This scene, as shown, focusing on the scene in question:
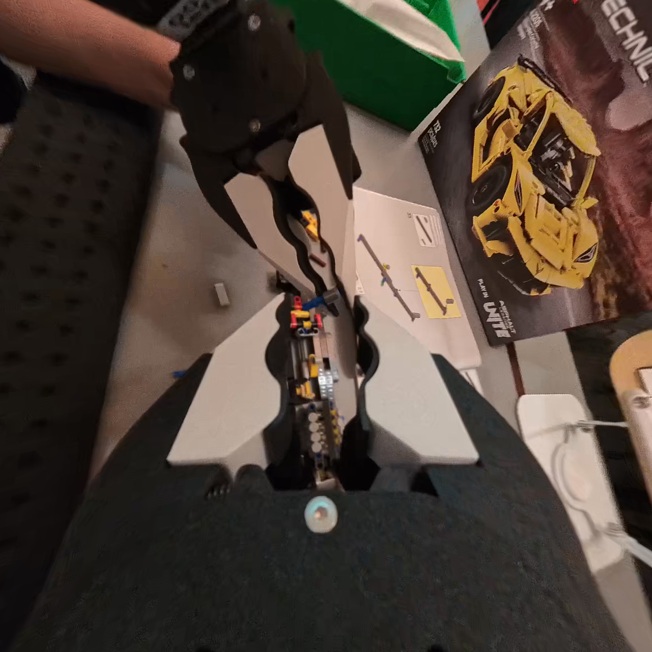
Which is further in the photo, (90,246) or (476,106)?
(476,106)

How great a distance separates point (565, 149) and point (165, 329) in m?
0.467

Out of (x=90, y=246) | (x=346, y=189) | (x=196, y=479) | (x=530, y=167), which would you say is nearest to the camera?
(x=196, y=479)

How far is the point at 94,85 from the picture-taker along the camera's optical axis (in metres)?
0.247

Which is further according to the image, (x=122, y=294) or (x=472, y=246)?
(x=472, y=246)

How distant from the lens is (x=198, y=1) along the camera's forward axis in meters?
0.116

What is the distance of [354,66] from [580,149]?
0.994 ft

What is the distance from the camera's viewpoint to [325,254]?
33.9 centimetres

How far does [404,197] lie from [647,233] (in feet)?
0.901

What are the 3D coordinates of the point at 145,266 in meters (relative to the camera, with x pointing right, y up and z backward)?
(-0.166, 0.055, -0.251)

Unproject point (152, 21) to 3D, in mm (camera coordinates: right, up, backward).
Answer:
(-70, 123, -111)

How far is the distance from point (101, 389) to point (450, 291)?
1.376ft

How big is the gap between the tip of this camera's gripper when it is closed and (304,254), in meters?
0.038

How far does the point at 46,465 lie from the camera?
0.175m

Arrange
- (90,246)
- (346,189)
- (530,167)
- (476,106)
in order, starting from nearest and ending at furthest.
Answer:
(346,189) → (90,246) → (530,167) → (476,106)

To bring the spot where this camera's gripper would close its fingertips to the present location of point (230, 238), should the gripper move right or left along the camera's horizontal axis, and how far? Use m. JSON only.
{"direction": "left", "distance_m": 0.102}

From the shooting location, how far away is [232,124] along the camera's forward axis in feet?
0.481

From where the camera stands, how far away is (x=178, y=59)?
0.142 m

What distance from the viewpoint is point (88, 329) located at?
204mm

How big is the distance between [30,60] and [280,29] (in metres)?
0.252

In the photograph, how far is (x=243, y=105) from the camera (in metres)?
0.143

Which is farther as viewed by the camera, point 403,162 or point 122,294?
point 403,162

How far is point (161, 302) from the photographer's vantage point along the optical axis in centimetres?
24.8

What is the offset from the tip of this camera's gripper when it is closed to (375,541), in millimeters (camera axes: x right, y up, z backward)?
(9, -51, 106)

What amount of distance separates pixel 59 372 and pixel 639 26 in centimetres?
57.7

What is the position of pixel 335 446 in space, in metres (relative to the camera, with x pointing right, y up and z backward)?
(0.009, -0.106, -0.242)

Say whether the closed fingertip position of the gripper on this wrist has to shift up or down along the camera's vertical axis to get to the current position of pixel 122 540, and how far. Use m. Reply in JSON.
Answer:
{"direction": "down", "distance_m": 0.054}
